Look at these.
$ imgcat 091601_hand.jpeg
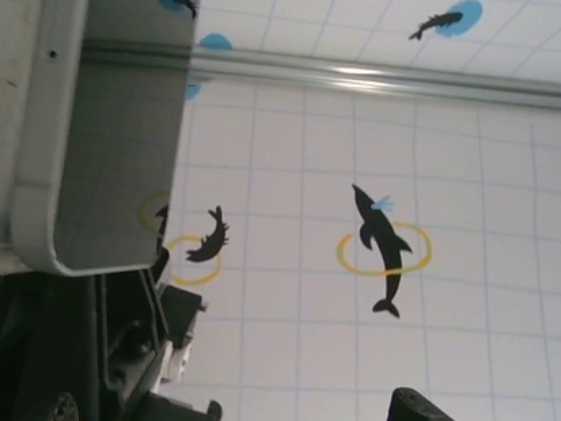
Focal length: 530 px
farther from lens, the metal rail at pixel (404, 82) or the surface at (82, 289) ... metal rail at pixel (404, 82)
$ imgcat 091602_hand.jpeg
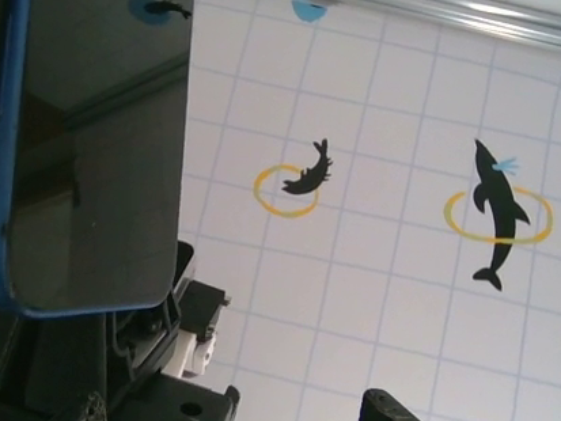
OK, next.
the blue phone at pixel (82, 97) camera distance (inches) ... 4
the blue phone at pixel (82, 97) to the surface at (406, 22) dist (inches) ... 28
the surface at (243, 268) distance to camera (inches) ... 25
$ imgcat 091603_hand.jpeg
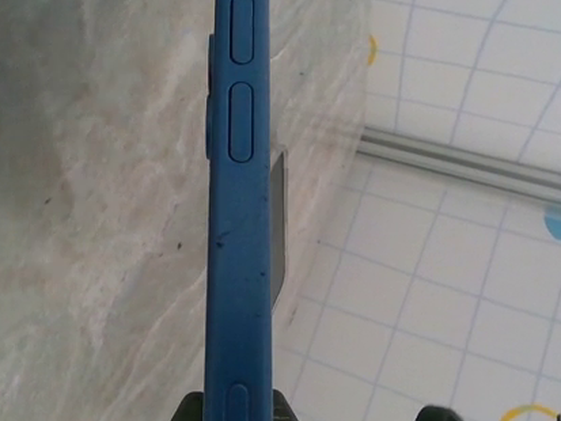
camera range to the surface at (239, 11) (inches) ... 3
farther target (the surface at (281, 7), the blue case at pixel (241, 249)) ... surface at (281, 7)
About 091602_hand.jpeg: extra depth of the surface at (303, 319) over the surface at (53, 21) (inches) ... 21
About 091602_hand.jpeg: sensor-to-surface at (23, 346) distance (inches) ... 5
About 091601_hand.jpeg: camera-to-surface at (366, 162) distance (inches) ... 31
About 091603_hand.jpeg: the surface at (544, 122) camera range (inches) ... 24
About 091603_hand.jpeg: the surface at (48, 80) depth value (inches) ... 5
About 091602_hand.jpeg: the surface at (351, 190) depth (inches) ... 27
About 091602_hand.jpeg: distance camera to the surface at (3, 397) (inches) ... 5
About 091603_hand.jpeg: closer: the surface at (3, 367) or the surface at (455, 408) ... surface at (3, 367)
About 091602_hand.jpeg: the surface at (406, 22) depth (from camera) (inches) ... 29
